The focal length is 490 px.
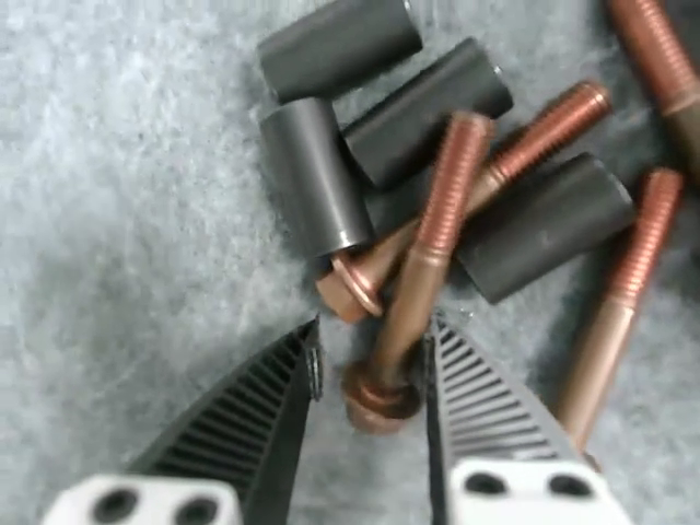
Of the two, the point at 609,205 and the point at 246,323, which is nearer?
the point at 609,205

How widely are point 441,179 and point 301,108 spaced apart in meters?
0.035

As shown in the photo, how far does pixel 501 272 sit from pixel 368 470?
0.213 feet

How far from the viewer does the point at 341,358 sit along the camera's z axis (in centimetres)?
12.9

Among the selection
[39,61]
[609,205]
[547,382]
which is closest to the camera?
[609,205]

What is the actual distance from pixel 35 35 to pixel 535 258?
150 mm

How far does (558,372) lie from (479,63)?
0.237 feet

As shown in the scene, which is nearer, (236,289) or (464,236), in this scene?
(464,236)

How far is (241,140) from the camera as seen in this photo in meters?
0.129

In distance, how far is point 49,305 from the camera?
15.0 centimetres

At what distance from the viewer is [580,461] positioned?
7.9 cm

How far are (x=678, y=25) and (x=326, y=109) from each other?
0.250 feet

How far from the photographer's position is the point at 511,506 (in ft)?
0.226

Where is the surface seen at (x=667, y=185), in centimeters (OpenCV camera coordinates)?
(6.6, -1.6, 10.3)

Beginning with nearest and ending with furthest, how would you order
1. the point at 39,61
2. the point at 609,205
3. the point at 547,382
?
the point at 609,205, the point at 547,382, the point at 39,61

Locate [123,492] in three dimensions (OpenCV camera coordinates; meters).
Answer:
(-0.034, 0.034, 0.074)

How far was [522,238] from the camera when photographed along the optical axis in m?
0.104

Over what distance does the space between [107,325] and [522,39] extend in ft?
0.439

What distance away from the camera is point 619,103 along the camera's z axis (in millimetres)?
107

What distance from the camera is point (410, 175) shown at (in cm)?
11.4

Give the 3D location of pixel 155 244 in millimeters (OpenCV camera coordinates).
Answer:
(-54, -6, 139)

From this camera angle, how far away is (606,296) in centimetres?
10.8

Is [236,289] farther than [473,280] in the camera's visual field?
Yes
